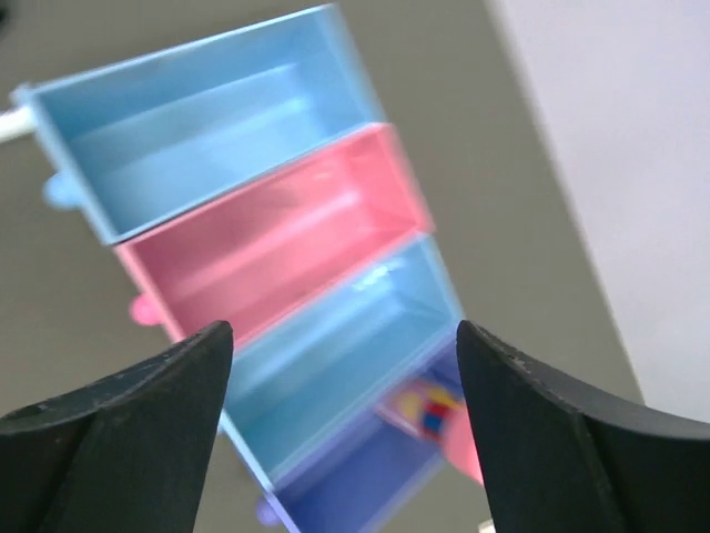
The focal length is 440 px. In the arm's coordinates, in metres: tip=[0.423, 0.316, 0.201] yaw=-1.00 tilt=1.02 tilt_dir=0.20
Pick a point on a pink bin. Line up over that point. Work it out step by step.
Pink bin: pixel (242, 260)
Going straight down, the gripper lands at: (221, 309)
Offset right in the picture: about 0.014 m
Offset up in the picture: about 0.034 m
Picture right, in the arm's axes = (cos(yaw), sin(yaw)) = (cos(-1.00), sin(-1.00)) = (0.540, -0.841)
Picture up, in the arm's axes = (-sin(yaw), cos(yaw)) = (0.841, 0.540)
Move = offset right * picture right + offset up * picture up = 0.014 * (0.540, -0.841) + 0.034 * (0.841, 0.540) = (0.036, 0.007) m
New position = tip + move = (0.423, 0.316) + (0.036, 0.007) = (0.459, 0.323) m
Length of the move = sqrt(0.036^2 + 0.007^2) = 0.037 m
Lined up already (within 0.02 m)? 0.037 >= 0.02, so no
